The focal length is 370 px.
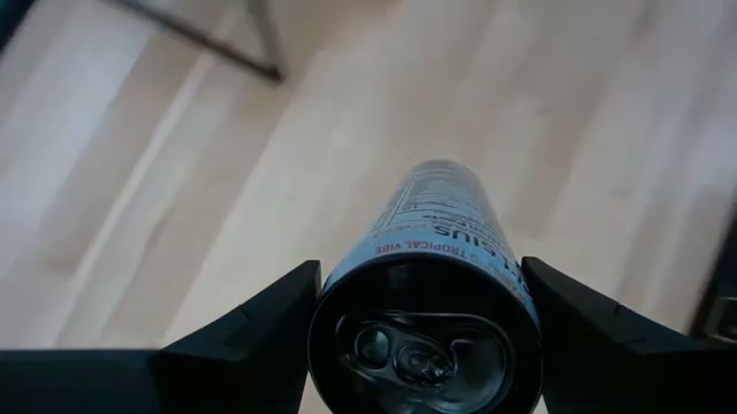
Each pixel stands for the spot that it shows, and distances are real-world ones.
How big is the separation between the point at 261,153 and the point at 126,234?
13.9 centimetres

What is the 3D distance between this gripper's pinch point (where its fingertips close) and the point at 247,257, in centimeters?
26.3

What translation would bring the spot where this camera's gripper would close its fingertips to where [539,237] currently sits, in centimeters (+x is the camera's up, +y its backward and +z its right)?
(-0.8, -26.4, 15.8)

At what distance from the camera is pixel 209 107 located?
34.4cm

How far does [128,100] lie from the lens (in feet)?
1.10

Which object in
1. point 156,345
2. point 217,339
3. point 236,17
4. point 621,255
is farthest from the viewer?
point 621,255

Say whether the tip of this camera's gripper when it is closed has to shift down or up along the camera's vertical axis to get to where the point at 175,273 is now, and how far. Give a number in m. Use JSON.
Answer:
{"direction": "down", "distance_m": 0.037}

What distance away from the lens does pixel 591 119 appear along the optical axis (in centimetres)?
38.8

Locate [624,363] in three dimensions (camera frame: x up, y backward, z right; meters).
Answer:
(-0.024, -0.057, 0.039)

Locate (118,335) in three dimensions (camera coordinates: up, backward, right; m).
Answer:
(-0.110, -0.325, -0.223)

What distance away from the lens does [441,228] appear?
0.09 m

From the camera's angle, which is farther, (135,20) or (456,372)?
(135,20)

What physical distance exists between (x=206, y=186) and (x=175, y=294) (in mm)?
101

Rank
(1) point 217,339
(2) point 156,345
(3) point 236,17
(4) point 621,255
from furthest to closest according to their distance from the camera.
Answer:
1. (4) point 621,255
2. (3) point 236,17
3. (2) point 156,345
4. (1) point 217,339

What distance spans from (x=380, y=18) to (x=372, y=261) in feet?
1.16

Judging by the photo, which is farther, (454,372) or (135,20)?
(135,20)

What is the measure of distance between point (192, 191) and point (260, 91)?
0.11m

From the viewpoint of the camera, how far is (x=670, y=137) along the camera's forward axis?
0.40 metres

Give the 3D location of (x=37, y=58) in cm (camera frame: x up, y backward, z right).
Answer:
(13.6, -32.9, -29.8)

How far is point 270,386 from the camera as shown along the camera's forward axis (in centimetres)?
6.6

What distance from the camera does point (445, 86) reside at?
37.2 centimetres

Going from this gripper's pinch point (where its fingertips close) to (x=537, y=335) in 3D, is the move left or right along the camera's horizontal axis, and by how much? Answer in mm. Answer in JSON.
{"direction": "right", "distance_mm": 25}

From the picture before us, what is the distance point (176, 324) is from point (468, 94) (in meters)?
0.35

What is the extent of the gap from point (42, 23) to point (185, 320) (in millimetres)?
296

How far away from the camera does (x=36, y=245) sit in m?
0.32

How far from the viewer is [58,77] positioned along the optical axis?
0.33 meters
